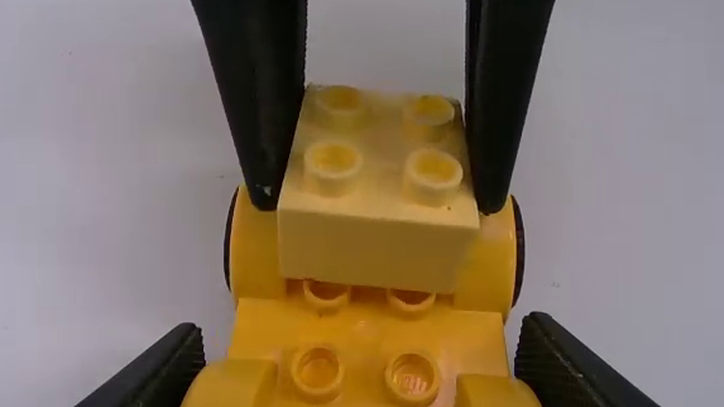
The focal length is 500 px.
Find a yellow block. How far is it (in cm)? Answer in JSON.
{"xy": [378, 209], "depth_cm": 7.9}
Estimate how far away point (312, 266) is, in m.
0.086
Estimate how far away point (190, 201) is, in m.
0.139
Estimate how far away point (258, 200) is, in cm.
8.8
